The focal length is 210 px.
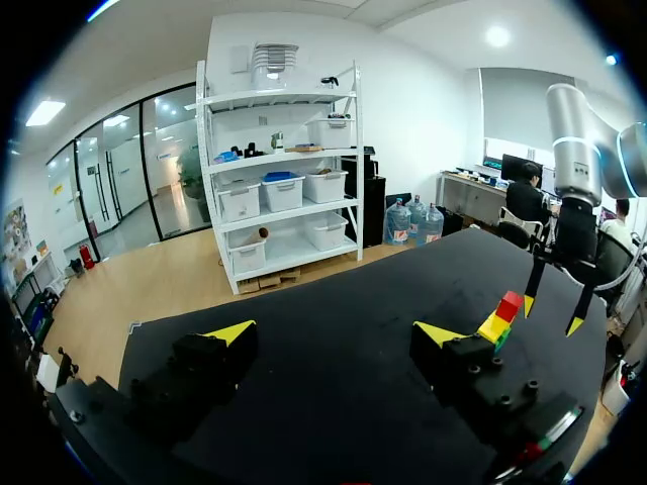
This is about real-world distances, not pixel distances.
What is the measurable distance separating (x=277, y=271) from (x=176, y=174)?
6.678ft

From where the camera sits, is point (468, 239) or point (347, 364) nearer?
point (347, 364)

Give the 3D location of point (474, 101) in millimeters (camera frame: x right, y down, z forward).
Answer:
(2199, -2264, 2170)

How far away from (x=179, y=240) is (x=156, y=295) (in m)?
1.246

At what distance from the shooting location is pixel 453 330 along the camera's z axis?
1.042 ft

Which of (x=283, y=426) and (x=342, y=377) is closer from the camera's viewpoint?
(x=283, y=426)

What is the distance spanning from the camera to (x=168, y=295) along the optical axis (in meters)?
1.412

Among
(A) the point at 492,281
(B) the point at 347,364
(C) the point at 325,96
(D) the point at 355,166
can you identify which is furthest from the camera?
(D) the point at 355,166

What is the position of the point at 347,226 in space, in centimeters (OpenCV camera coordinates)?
(13.3, -19.2, 201.7)

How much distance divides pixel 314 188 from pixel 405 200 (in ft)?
4.297

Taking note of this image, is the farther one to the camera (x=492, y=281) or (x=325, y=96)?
(x=325, y=96)

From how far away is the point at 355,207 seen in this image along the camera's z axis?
188.6 centimetres

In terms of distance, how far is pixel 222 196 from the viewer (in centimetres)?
120.6

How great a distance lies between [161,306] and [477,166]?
4.185 metres

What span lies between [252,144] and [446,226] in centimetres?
199.1

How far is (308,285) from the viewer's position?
0.457 meters

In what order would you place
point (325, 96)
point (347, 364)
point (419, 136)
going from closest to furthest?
point (347, 364) < point (325, 96) < point (419, 136)

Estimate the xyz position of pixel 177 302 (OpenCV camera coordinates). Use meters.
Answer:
(-1.273, 0.455, 1.356)

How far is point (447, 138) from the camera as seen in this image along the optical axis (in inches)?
90.63

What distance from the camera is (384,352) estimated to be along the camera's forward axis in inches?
11.76

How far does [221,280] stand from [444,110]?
10.629 feet

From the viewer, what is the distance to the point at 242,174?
157.9 cm

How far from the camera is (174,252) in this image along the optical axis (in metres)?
2.091
